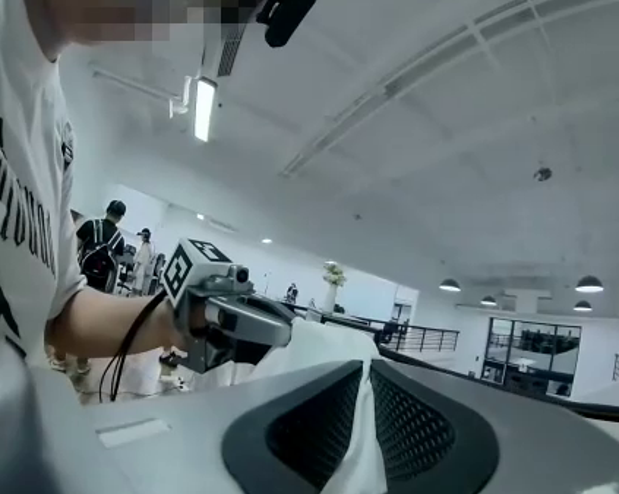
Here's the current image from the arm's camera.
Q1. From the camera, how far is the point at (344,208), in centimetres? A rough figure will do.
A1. 444cm

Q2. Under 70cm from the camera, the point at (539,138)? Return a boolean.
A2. false

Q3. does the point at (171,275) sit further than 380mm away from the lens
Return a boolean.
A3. false

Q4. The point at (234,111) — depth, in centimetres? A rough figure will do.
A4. 284cm

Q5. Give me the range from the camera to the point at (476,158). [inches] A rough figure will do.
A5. 88in

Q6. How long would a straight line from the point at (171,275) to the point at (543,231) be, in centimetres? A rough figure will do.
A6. 522cm

